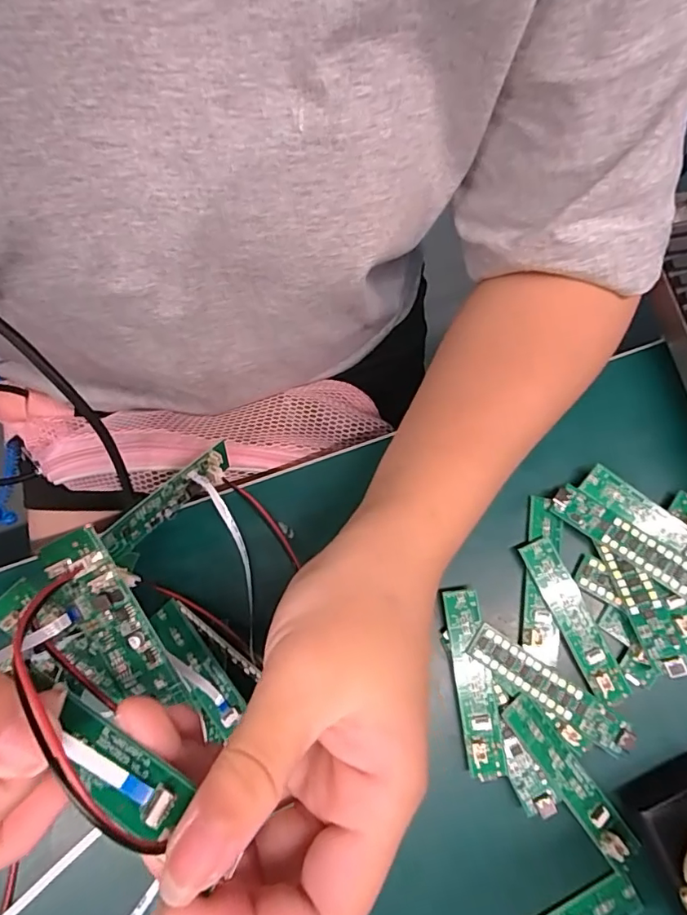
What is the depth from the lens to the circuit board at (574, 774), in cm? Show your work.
Edge pixels: (512, 699), (629, 859)
Actual span across the view ≈ 9.0 cm
Span in the image = √((629 − 512)² + (859 − 699)²) = 198 px
Focal length ≈ 510 px
Distance = focal length × actual span / span in the image = 510 × 9.0 / 198 = 23.2 cm
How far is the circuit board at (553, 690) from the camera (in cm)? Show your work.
Edge pixels: (472, 637), (627, 752)
Actual span across the view ≈ 9.1 cm
Span in the image = √((627 − 472)² + (752 − 637)²) = 193 px
Distance = focal length × actual span / span in the image = 510 × 9.1 / 193 = 24.0 cm
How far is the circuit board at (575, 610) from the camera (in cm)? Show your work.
Edge pixels: (531, 541), (617, 702)
Actual span across the view ≈ 9.0 cm
Span in the image = √((617 − 531)² + (702 − 541)²) = 183 px
Distance = focal length × actual span / span in the image = 510 × 9.0 / 183 = 25.1 cm
